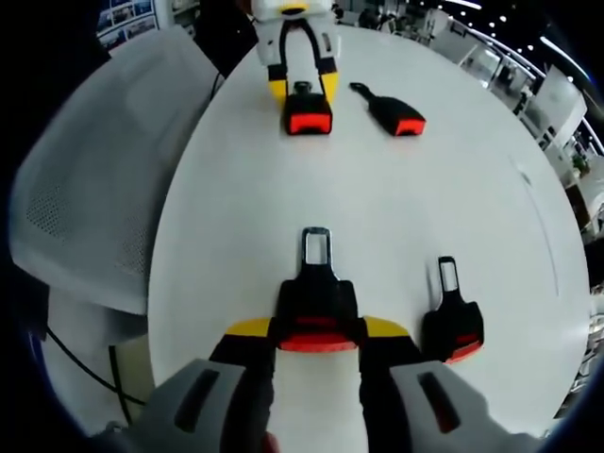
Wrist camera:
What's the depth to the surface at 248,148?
Somewhere near 193 millimetres.
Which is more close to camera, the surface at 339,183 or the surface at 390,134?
Going with the surface at 339,183.
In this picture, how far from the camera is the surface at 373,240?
It's 150 millimetres away.
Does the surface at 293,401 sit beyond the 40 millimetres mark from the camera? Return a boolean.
true
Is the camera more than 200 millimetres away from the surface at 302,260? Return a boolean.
false
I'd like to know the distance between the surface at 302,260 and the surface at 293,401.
~104 millimetres
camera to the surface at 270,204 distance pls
Somewhere near 163 millimetres.
